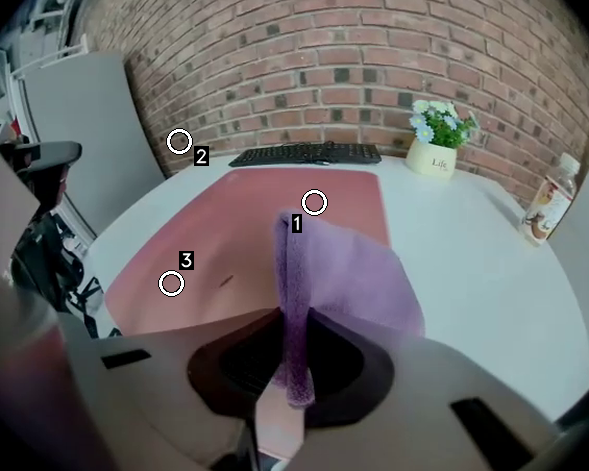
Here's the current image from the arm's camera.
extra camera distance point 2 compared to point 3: 43.9 cm
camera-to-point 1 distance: 25.6 cm
